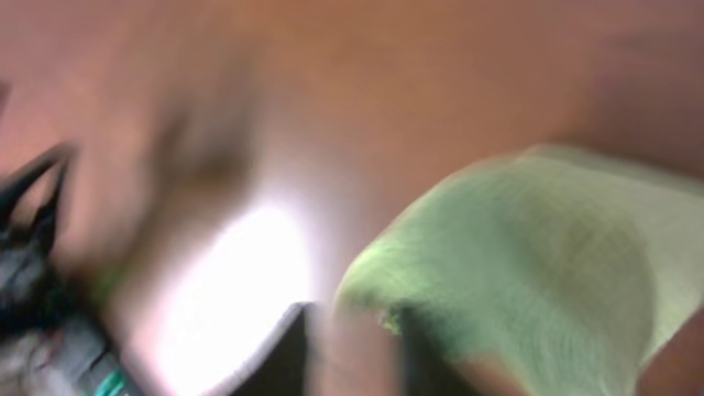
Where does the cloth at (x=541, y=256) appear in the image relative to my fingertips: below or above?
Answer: In the image, the cloth at (x=541, y=256) is above the fingertips.
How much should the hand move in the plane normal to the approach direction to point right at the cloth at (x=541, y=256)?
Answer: Move 6.6 inches right and 4.1 inches down.
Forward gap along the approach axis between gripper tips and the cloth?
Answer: 7.4 inches ahead.
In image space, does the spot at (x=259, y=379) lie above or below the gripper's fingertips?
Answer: The spot at (x=259, y=379) appears below the gripper's fingertips in the picture.
